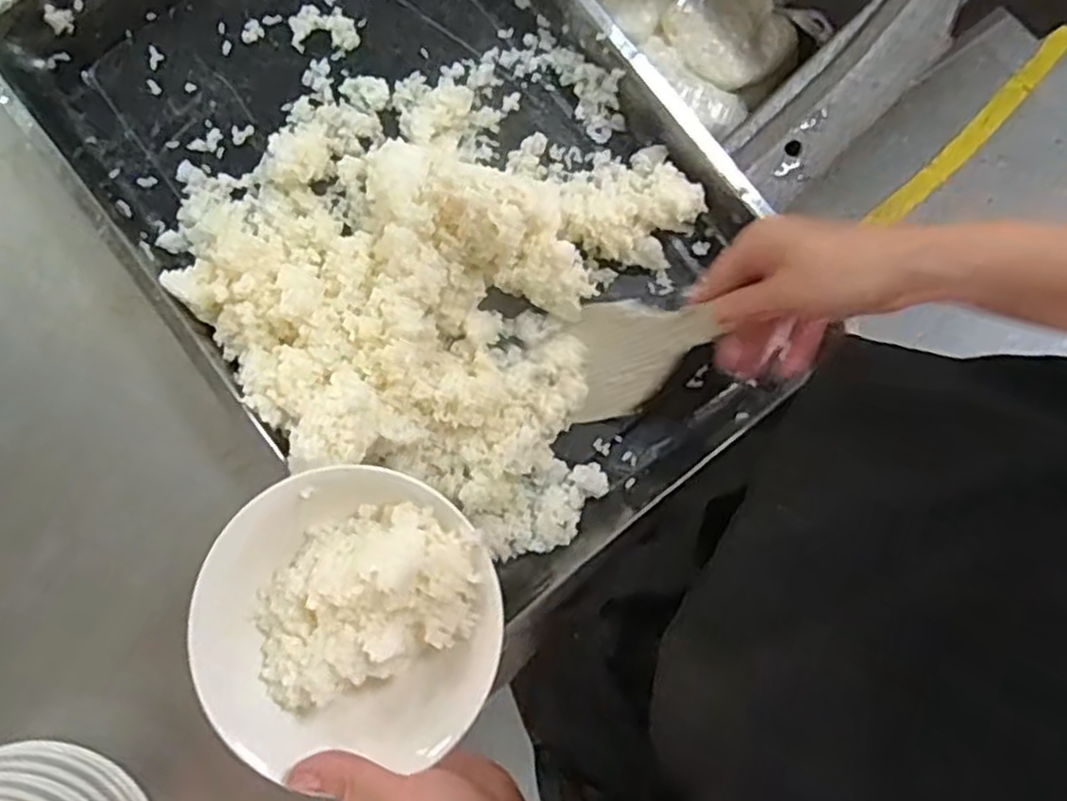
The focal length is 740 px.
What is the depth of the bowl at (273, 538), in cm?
41.9
